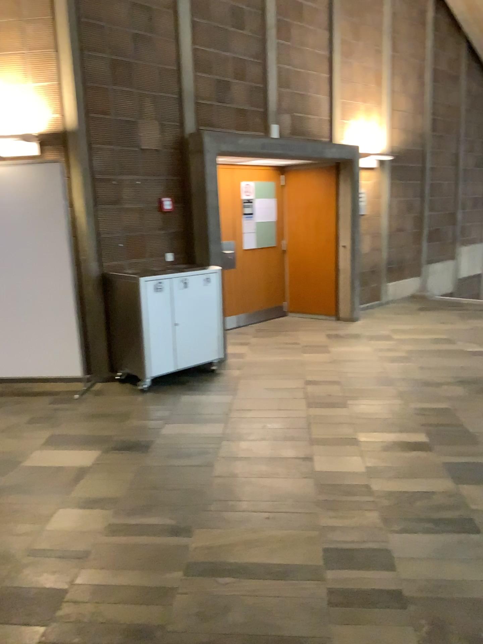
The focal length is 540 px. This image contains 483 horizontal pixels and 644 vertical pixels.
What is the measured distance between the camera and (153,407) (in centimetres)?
426

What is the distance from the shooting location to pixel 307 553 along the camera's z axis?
7.86ft

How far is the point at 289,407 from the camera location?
13.7ft

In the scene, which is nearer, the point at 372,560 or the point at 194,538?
the point at 372,560

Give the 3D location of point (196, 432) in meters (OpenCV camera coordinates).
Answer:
(-0.32, 0.79, 3.76)

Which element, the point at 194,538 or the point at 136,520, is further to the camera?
the point at 136,520

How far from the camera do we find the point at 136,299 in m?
4.59

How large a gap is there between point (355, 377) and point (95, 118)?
3.29 metres

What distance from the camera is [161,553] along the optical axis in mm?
2436

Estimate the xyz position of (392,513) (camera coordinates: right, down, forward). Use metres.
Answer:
(0.75, 0.96, 2.68)

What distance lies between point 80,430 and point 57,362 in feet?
3.52

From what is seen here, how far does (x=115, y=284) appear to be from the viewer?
4.72 m

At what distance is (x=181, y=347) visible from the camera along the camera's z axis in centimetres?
494

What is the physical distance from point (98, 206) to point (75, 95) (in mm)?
921

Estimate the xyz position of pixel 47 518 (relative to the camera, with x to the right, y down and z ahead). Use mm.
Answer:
(-992, 1009, 2734)

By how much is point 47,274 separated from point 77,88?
1.59 m

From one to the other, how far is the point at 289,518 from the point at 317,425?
1.20m

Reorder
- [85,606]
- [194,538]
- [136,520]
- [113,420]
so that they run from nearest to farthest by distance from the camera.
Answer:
1. [85,606]
2. [194,538]
3. [136,520]
4. [113,420]

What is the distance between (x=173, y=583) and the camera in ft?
7.34

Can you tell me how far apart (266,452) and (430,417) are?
4.21 ft

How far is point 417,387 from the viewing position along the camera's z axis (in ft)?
14.8

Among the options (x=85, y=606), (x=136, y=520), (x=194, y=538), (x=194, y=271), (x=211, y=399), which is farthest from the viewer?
(x=194, y=271)
